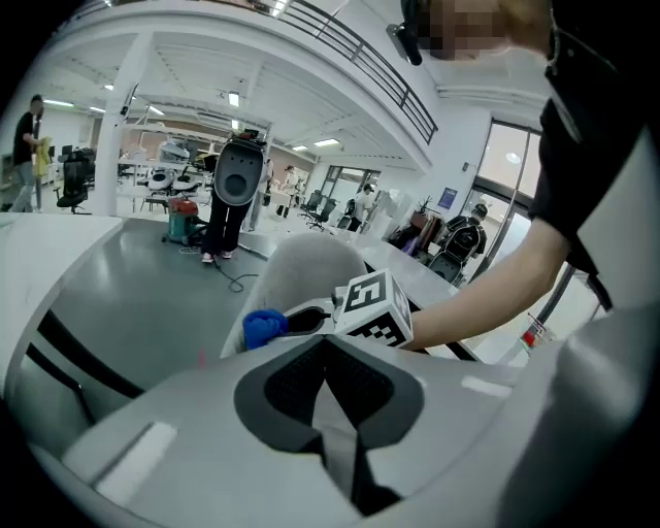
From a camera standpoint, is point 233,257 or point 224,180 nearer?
point 224,180

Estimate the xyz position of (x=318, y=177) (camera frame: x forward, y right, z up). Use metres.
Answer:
(5.469, -0.346, 3.290)

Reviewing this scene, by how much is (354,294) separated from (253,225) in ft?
10.11

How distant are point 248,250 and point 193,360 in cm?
136.2

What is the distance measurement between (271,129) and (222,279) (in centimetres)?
195.0

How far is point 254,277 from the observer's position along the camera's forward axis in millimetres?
1349

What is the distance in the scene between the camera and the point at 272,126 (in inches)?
61.71

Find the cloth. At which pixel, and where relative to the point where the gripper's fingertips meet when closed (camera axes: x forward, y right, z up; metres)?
(263, 328), offset (0.087, -0.096, -0.035)

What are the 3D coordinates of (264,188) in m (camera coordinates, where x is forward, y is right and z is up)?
(2.534, -1.127, 1.374)

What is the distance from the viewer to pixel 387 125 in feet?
6.41

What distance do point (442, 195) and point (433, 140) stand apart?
154.8 centimetres

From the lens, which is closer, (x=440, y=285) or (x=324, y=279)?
(x=324, y=279)

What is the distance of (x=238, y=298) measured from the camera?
1.07 meters

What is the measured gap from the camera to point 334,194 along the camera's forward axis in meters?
5.55

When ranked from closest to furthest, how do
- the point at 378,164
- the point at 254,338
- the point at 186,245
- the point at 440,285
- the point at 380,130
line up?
the point at 254,338 → the point at 440,285 → the point at 186,245 → the point at 380,130 → the point at 378,164

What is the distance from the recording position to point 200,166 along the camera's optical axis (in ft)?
4.35

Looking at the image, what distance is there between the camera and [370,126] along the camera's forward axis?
2149mm

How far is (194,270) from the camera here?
109.1 centimetres
